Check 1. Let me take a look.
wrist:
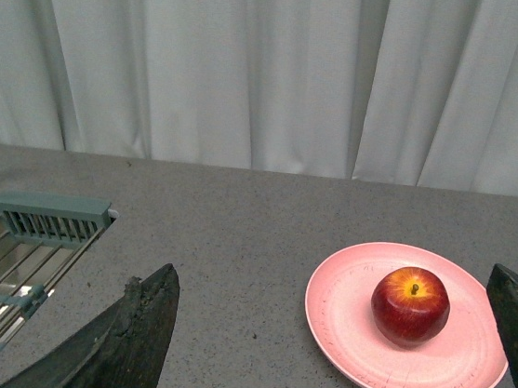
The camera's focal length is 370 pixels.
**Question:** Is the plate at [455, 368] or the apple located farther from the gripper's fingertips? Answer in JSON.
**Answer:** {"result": "plate"}

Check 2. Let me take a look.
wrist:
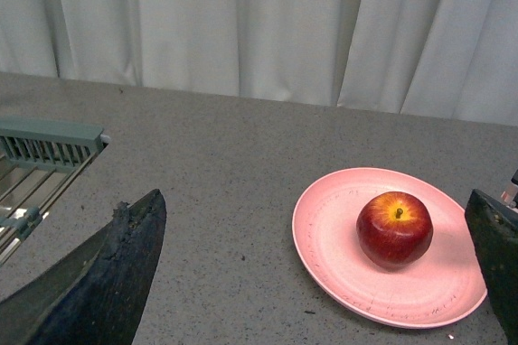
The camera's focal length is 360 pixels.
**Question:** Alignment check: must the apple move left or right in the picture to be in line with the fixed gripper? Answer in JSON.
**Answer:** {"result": "left"}

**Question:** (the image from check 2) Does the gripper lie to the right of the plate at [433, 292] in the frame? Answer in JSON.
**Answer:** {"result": false}

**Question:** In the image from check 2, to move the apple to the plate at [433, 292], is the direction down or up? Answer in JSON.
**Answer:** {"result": "down"}

